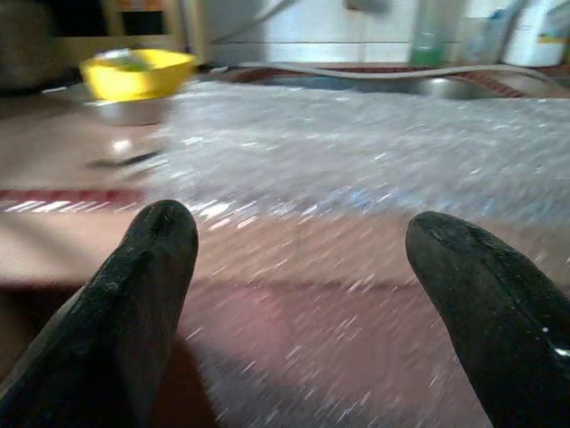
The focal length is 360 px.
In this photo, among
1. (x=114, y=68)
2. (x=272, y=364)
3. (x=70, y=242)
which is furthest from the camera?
(x=114, y=68)

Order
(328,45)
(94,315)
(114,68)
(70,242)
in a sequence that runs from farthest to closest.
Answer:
(328,45)
(114,68)
(70,242)
(94,315)

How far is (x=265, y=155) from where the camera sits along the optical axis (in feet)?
0.84

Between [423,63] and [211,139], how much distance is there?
55.1 centimetres

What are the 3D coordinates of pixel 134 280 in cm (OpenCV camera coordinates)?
(-2.8, 1.2, 6.5)

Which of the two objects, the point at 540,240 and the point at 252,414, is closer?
the point at 540,240

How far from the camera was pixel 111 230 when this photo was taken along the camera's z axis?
252 millimetres

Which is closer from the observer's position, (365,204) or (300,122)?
(365,204)

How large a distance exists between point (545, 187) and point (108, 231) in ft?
0.97

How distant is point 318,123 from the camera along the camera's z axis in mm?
289

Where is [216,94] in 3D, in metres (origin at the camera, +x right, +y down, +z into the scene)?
(-0.065, -0.106, 0.326)

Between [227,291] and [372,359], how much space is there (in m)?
0.13

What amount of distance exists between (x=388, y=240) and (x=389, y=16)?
1.980ft

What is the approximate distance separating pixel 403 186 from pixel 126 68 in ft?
1.06

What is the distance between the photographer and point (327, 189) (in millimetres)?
230

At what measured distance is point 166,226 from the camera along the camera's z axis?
8.6 centimetres

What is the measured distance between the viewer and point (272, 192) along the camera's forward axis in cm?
22.8

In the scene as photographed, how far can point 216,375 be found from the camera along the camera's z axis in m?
0.31

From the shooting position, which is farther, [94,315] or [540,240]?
[540,240]

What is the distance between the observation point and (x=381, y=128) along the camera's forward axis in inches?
11.20

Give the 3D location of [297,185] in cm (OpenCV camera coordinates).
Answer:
(0.6, -1.7, 23.2)

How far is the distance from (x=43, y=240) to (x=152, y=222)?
22.7 centimetres

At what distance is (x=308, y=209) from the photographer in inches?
9.02
